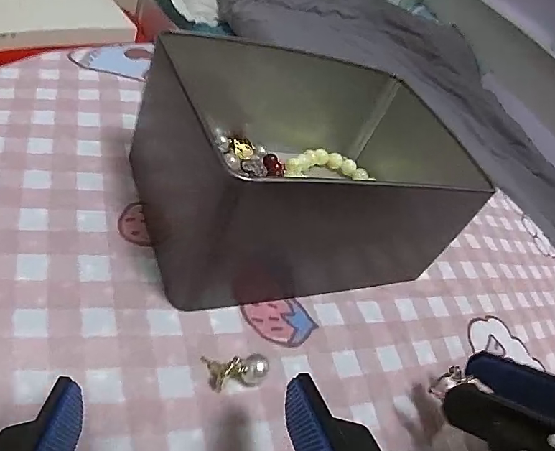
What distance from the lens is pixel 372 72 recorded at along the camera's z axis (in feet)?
0.76

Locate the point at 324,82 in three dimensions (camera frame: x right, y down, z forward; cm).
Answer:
(2.6, -7.4, 22.3)

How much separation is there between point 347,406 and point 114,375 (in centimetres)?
8.8

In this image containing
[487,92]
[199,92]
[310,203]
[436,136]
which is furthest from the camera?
[487,92]

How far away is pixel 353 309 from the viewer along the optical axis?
19.6 centimetres

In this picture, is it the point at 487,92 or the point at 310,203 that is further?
the point at 487,92

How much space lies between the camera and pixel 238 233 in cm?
13.6

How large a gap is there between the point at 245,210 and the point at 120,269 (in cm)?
6.3

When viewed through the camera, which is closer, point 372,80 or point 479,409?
point 479,409

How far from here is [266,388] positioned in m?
0.15

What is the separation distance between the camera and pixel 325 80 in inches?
8.78

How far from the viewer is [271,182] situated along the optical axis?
0.402ft

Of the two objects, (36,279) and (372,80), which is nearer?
(36,279)

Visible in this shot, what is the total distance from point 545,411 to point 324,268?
0.11 metres

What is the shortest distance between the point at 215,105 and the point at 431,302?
0.486 ft

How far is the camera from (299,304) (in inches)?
7.31

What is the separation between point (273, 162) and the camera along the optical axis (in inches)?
8.89

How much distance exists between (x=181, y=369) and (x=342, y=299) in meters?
0.09

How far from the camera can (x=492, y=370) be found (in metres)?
0.16

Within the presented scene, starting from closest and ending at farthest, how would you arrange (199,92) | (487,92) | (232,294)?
(232,294), (199,92), (487,92)

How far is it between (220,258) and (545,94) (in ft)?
5.59

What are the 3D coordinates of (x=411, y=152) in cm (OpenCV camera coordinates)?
(7.4, -4.0, 23.6)

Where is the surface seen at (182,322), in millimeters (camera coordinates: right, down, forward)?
(-34, 35, 156)
